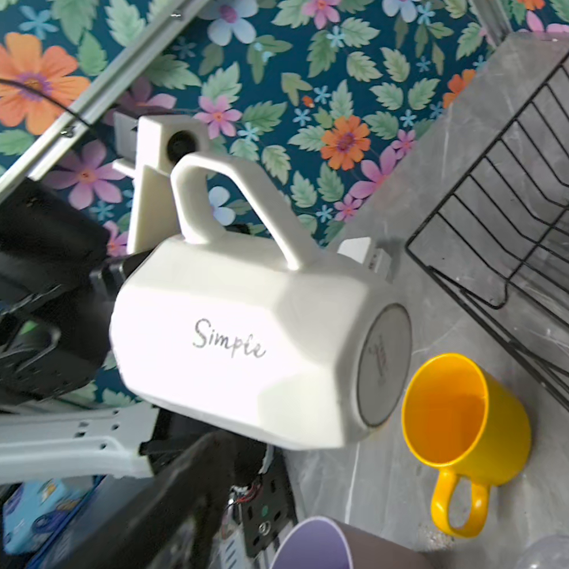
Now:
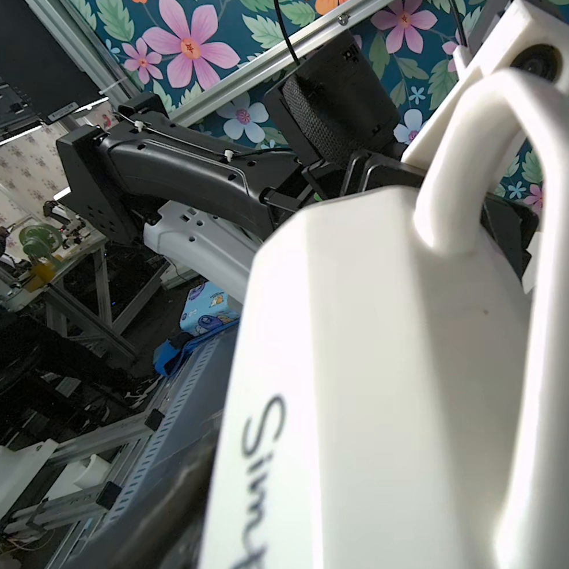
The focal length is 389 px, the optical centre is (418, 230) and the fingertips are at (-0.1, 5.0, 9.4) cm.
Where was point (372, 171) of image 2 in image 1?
[123, 265]
